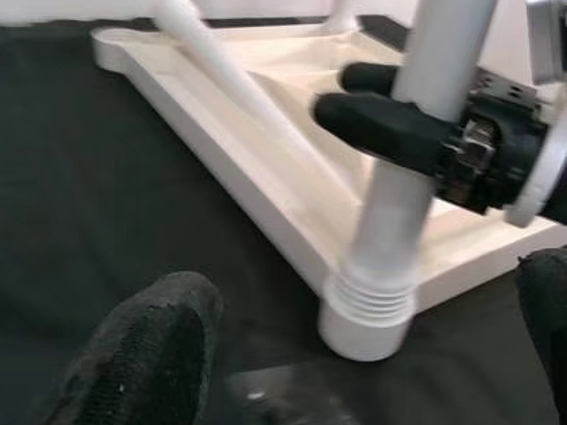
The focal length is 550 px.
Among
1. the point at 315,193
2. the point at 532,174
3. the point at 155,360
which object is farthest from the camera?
the point at 315,193

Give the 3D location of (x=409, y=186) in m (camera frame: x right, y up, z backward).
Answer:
(0.057, 0.011, -0.244)

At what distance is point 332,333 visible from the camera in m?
0.30

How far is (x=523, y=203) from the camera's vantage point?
0.23 m

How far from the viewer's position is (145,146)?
0.41 m

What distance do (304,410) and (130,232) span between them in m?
0.15

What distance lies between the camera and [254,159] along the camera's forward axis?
0.40 metres

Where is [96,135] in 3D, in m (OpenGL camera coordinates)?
(-0.137, 0.057, -0.421)

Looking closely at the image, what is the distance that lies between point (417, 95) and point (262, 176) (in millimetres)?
169

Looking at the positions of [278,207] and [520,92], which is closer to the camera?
[520,92]

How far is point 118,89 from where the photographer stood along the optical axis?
0.47 metres

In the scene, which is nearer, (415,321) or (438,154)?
(438,154)

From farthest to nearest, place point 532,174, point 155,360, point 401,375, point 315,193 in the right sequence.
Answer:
point 315,193 > point 401,375 > point 532,174 > point 155,360

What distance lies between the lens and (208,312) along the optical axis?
9.4 centimetres

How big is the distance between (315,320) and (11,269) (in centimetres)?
17.0

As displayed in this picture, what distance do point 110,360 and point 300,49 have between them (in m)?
0.56

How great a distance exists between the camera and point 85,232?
0.34 metres

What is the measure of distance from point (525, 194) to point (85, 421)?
0.20 meters

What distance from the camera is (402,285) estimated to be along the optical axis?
28.2 centimetres

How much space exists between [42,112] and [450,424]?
36.5cm

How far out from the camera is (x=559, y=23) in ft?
0.64

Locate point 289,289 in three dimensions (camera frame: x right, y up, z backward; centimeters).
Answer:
(0.4, -4.6, -32.6)
